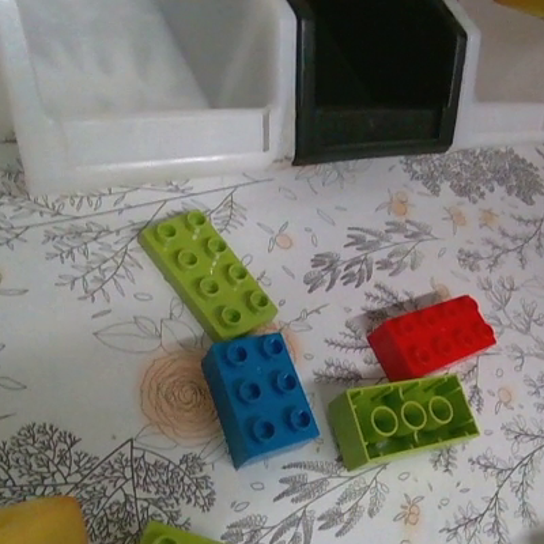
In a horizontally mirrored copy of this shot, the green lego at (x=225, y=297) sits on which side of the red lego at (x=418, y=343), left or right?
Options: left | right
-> right
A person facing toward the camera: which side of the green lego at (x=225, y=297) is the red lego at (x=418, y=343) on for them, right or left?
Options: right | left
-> left
